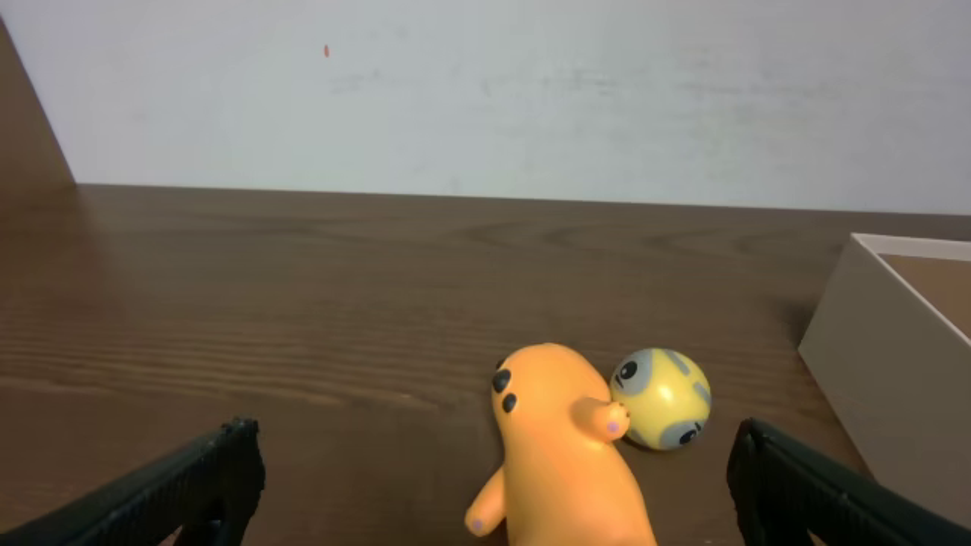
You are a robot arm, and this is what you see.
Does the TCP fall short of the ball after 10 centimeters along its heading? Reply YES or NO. YES
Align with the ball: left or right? Right
